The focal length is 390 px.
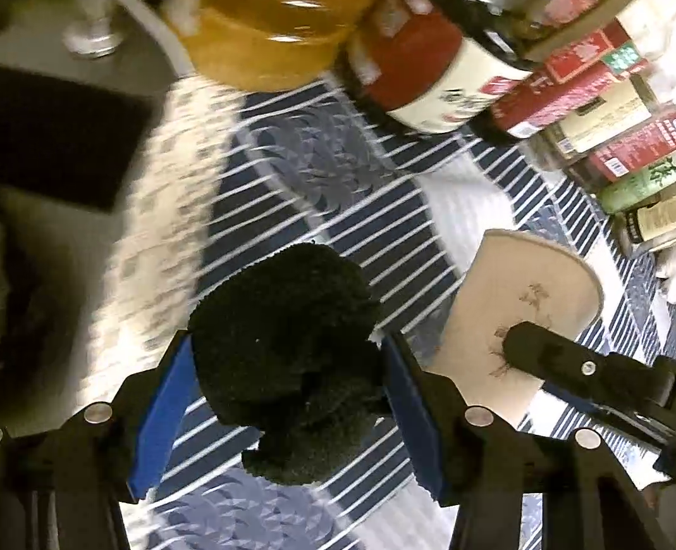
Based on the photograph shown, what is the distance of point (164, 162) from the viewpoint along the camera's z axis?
0.17m

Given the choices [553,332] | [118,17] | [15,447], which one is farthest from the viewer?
[118,17]

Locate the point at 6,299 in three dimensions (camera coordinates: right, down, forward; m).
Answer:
(-0.184, 0.019, 0.161)

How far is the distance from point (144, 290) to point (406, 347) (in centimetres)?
11.6

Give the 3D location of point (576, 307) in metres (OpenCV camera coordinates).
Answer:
(0.099, 0.015, 0.140)

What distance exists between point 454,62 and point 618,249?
338 mm

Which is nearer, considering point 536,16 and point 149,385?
point 149,385

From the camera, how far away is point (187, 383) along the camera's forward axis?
4.16 inches

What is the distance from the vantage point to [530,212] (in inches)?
11.43

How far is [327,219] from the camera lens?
20.6 cm

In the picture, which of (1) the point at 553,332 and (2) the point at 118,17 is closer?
(1) the point at 553,332

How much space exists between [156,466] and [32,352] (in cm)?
12.1

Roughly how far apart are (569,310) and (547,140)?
0.661 feet

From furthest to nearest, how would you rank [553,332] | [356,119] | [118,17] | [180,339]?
[356,119] > [118,17] > [553,332] > [180,339]

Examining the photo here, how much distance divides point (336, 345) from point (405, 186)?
0.15 m

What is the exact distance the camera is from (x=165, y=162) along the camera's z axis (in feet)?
0.57

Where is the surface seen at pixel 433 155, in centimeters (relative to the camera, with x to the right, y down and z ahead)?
(6.7, -8.0, 25.3)

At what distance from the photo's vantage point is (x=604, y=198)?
34.9 cm

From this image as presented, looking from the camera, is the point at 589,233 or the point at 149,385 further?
the point at 589,233

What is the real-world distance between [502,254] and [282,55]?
0.477ft

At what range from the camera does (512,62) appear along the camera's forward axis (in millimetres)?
163

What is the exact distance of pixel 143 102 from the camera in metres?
0.17

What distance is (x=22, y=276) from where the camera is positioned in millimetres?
145
